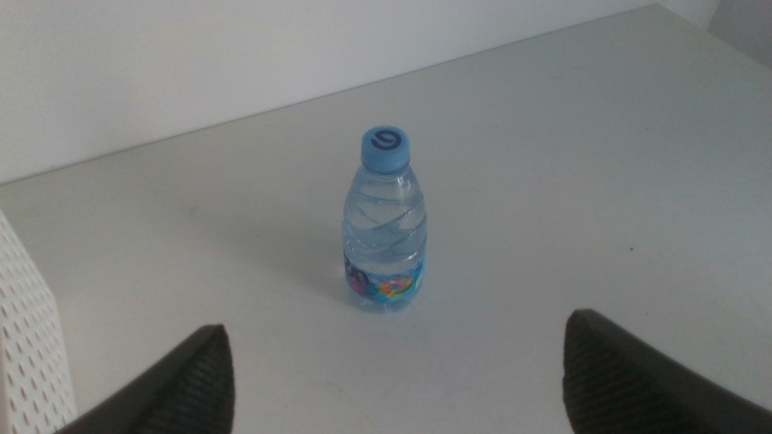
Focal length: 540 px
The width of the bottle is 6 cm.
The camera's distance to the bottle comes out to 36 cm.
